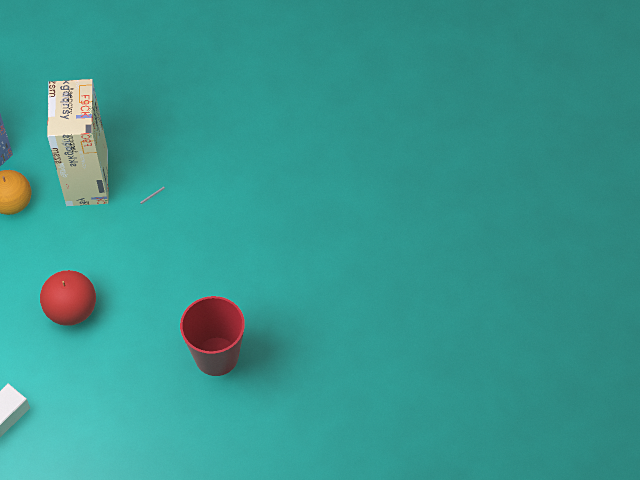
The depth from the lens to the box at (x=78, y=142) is 2.02m.
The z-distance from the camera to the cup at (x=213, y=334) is 2.04m.
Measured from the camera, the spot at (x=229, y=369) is 2.01m away.
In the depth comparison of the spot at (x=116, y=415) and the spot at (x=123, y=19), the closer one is the spot at (x=116, y=415).
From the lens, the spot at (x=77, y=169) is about 2.08m away.
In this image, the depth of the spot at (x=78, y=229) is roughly 2.13m.
